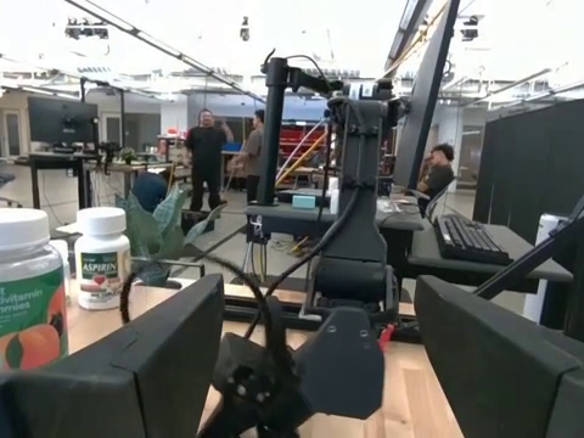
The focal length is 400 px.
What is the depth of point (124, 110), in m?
5.018
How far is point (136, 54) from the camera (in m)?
4.945
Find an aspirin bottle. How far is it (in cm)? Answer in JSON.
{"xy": [102, 258], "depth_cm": 37.3}
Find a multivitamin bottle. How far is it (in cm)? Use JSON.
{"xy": [1, 292], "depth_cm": 22.2}
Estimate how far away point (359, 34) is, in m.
4.499
